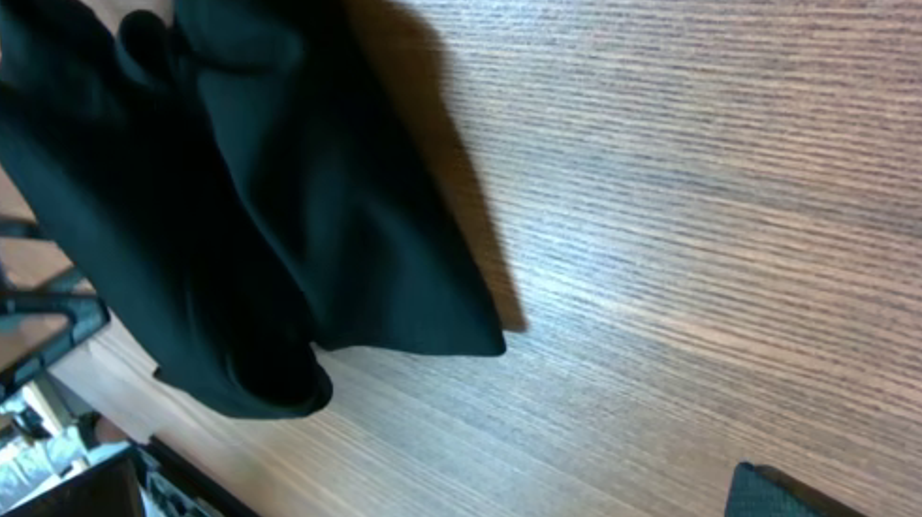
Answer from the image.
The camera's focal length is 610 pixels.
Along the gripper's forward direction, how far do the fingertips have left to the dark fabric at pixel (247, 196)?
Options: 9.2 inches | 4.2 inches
4.2 inches

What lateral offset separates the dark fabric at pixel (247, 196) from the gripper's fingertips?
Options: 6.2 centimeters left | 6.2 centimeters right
6.2 centimeters left

